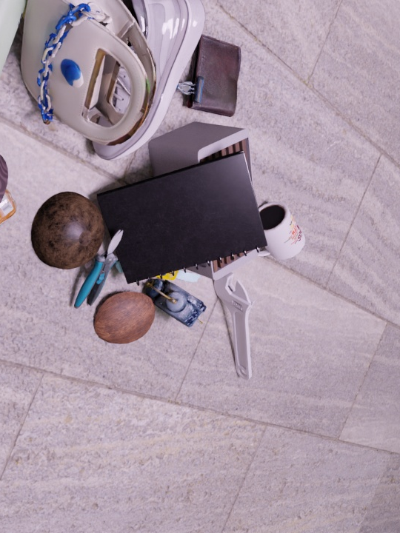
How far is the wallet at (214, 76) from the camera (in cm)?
114.0
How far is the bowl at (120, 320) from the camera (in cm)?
115.1
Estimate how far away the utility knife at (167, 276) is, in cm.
119.6
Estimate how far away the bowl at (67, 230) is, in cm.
103.3
